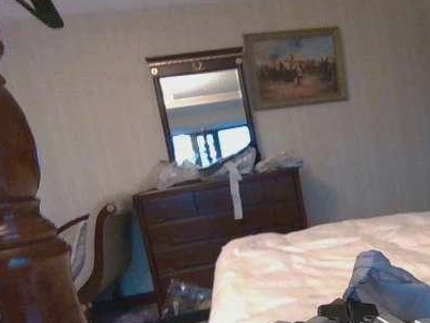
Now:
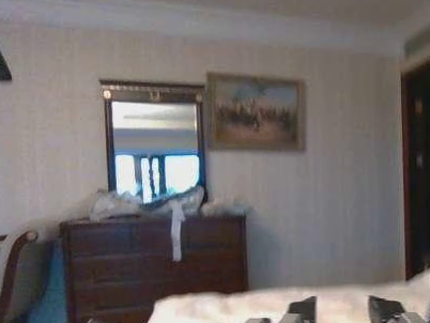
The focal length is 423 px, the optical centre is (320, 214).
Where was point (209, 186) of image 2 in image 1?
[260, 146]
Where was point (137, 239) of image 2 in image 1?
[201, 202]
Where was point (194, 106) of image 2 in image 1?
[235, 71]
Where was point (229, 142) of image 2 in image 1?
[273, 101]
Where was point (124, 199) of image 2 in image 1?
[184, 167]
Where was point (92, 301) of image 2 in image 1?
[171, 262]
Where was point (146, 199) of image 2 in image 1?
[204, 165]
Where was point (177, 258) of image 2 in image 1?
[238, 216]
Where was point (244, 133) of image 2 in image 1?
[286, 89]
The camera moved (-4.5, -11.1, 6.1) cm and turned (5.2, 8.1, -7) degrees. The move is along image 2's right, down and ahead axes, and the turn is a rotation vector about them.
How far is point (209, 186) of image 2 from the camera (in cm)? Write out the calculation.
Match in image 1: (260, 146)
Lens distortion: small
With the camera's turn undone = (260, 146) rotated by (-5.2, -8.1, 7) degrees = (205, 173)
Disparity in y = 173 − 186 = -13 px
Pixels from centre = 173 − 214 = -41 px
Depth = (focal length × move down − pixels from centre × move ahead) / disparity = (423 × (-11.1) − (-41) × 6.1) / (-13) = (-4695.3 − (-250.1)) / (-13) = -4445.2 / (-13) = 341.9 cm
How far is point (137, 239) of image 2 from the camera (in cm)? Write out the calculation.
Match in image 1: (201, 202)
Lens distortion: small
With the camera's turn undone = (201, 202) rotated by (-5.2, -8.1, 7) degrees = (134, 222)
Disparity in y = 222 − 239 = -17 px
Pixels from centre = 222 − 214 = 8 px
Depth = (focal length × move down − pixels from centre × move ahead) / disparity = (423 × (-11.1) − 8 × 6.1) / (-17) = (-4695.3 − 48.8) / (-17) = -4744.1 / (-17) = 279.1 cm
